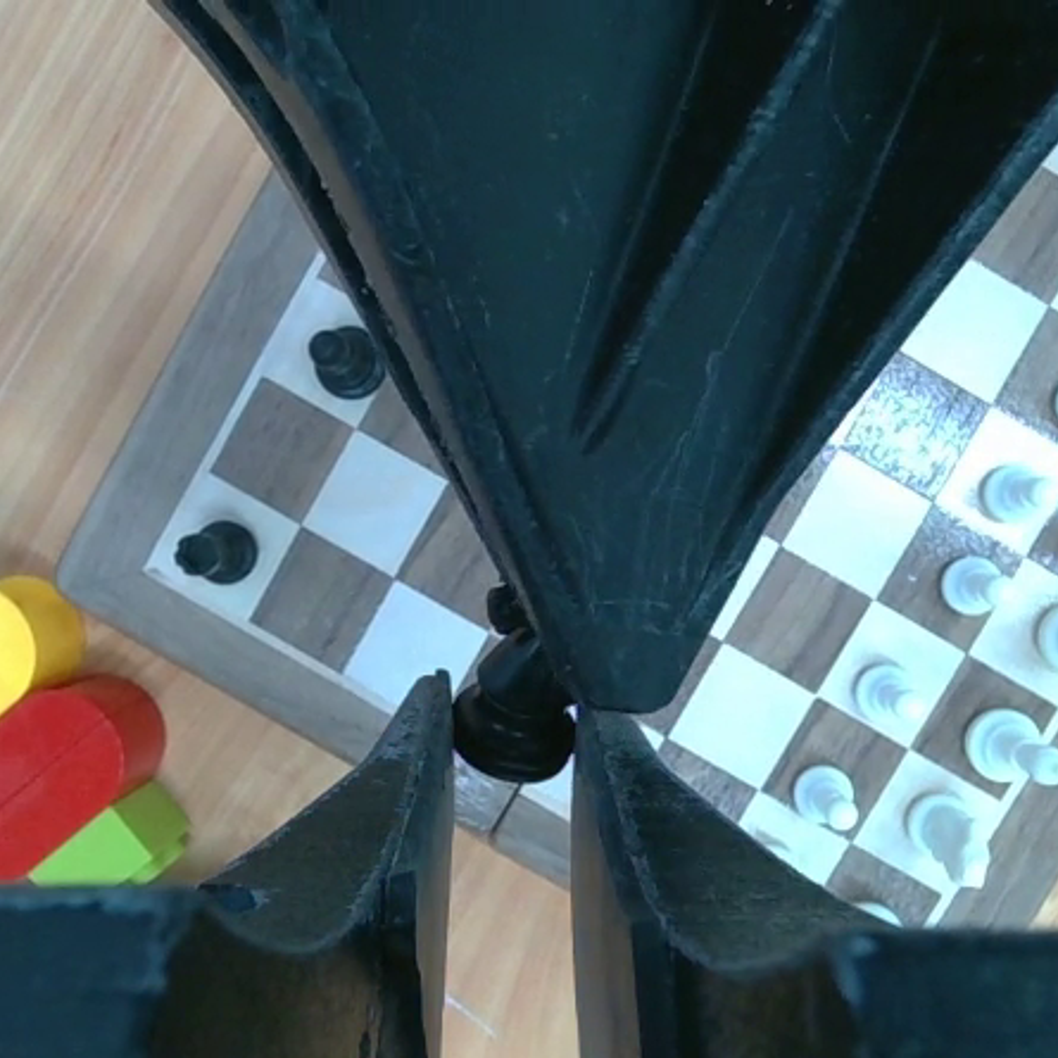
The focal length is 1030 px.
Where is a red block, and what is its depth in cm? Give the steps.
Position in the image: (65, 754)
Edges: (1, 718), (83, 825)
Apparent size = sqrt((83 - 1)^2 + (825 - 718)^2) = 135 px
True size ≈ 3.8 cm
Depth = focal length * true size / apparent size = 1030 * 3.8 / 135 = 29.0 cm
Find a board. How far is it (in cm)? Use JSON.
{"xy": [350, 612], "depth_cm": 28.6}
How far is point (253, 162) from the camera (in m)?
0.30
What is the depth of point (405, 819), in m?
0.09
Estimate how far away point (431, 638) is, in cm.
28.5
